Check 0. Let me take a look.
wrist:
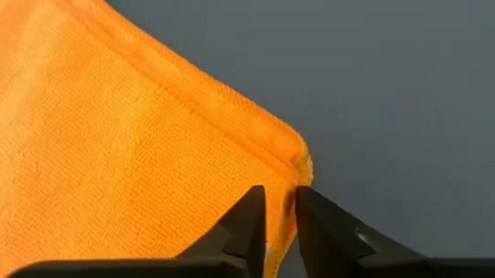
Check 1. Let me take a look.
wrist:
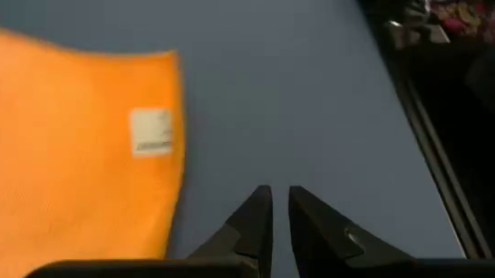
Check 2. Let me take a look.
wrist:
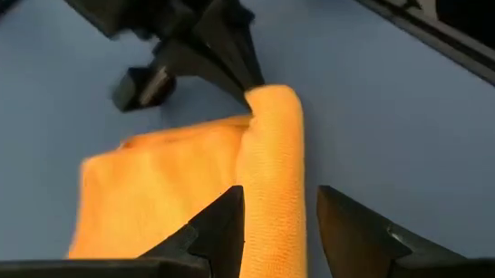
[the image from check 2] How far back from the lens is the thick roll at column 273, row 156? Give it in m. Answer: about 0.192 m
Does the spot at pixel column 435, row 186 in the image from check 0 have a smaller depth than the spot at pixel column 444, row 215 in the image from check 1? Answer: yes
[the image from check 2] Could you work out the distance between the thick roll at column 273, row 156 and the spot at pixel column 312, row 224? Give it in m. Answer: about 0.055 m
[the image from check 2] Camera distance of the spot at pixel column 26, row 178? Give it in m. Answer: about 0.339 m
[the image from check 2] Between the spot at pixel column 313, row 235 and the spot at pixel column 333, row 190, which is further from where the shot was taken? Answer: the spot at pixel column 313, row 235
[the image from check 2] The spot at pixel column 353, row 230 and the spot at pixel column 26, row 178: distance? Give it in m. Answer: about 0.388 m
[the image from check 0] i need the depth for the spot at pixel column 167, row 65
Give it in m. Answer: about 0.145 m
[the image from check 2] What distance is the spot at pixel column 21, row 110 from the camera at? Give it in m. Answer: about 0.401 m
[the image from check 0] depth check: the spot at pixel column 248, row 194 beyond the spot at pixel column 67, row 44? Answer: no
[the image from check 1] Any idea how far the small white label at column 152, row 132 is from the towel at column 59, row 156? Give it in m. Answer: about 0.049 m
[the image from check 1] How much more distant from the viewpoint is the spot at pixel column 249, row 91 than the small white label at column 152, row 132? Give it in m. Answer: about 0.043 m
